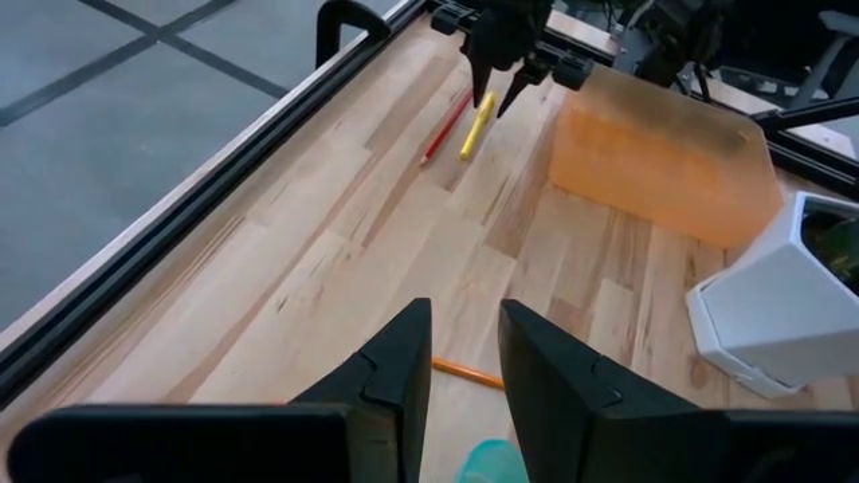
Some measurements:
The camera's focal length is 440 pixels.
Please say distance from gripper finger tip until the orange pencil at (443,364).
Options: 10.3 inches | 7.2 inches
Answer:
10.3 inches
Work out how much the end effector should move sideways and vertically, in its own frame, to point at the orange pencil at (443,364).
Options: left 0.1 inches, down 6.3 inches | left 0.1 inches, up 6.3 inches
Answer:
left 0.1 inches, down 6.3 inches
